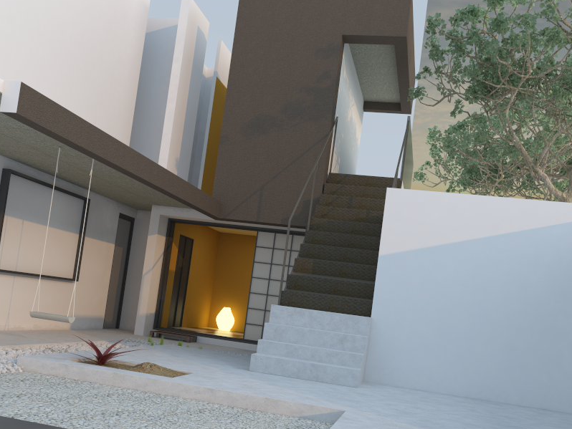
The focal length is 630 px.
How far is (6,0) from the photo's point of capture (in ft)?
25.7

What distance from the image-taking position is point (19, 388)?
449 centimetres

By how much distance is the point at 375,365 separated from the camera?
7.06m

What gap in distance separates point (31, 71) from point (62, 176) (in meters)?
1.43

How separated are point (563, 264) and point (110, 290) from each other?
7329 mm

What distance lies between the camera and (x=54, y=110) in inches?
221

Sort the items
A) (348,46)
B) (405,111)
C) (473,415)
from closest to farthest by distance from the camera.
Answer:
(473,415)
(348,46)
(405,111)

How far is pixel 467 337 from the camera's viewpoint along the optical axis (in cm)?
691

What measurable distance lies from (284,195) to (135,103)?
388cm

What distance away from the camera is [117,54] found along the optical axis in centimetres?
1048

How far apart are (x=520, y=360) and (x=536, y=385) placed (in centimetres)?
31

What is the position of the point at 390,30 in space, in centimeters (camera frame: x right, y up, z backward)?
(159, 279, -995)

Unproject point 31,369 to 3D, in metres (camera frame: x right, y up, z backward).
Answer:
(-2.20, -1.33, -5.34)

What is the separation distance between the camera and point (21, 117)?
17.3 feet

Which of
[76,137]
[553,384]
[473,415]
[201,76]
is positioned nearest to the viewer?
[473,415]

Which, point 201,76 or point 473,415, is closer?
point 473,415

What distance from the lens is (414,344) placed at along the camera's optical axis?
7.01 metres

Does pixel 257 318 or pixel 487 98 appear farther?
pixel 257 318

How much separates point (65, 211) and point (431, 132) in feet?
30.5

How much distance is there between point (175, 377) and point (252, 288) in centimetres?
522

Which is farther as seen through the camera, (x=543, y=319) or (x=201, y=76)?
(x=201, y=76)

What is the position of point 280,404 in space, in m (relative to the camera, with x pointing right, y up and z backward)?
(-0.04, -1.49, -4.84)

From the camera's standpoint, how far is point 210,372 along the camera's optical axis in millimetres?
5993
